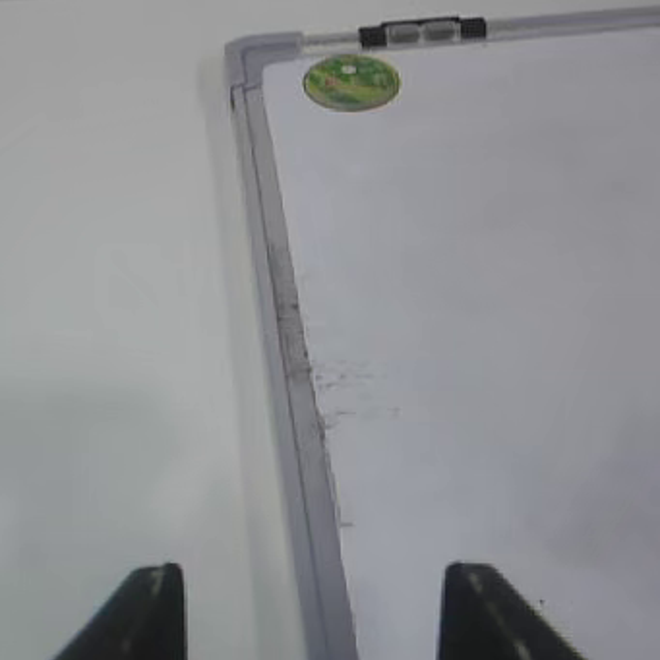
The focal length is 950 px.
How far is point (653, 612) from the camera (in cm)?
33.7
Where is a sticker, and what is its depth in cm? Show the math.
Location: (343, 84)
Opposite edges: (304, 83), (399, 83)
Size in pixels = 399 - 304 = 95 px
Actual size ≈ 5.4 cm
Distance = focal length * actual size / size in pixels = 950 * 5.4 / 95 = 54.0 cm
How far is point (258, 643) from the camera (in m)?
0.336
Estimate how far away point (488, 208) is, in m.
0.473
